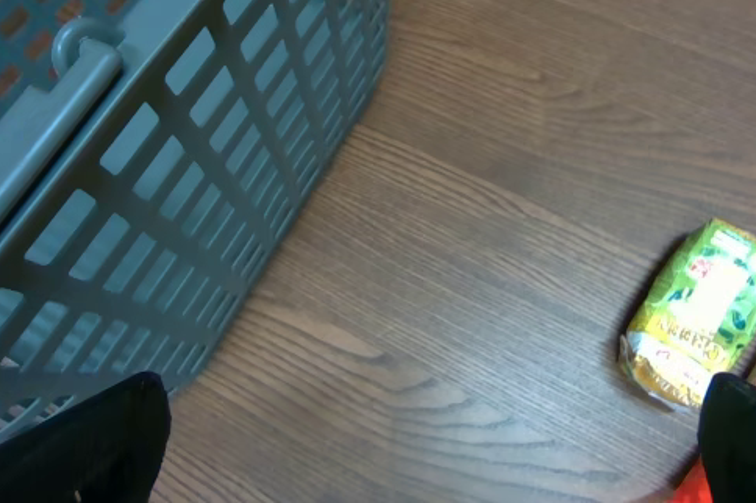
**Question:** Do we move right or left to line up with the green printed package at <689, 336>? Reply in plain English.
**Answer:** Hmm, right.

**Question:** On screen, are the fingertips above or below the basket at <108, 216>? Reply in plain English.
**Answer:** In the image, the fingertips are below the basket at <108, 216>.

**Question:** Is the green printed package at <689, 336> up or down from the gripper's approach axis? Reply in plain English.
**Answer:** It's down.

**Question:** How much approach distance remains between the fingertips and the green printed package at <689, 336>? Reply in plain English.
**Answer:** Approx. 0.205 m.

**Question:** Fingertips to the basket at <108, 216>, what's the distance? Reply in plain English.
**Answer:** Looks like 0.154 m.

